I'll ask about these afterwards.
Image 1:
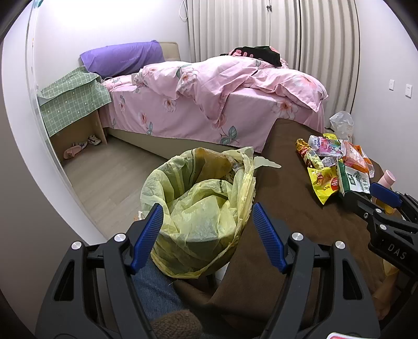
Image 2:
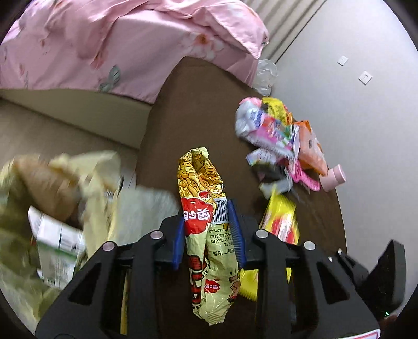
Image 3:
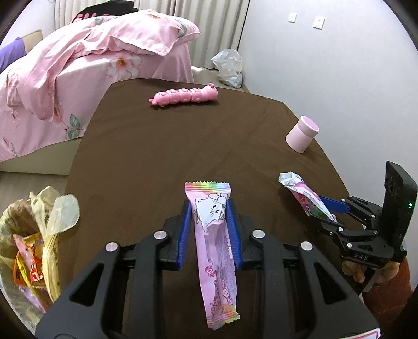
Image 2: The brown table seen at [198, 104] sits 21.5 cm from the camera.
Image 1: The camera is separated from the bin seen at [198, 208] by 27.4 cm.
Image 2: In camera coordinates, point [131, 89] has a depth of 41.3 cm.
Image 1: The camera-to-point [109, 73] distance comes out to 128.8 cm.
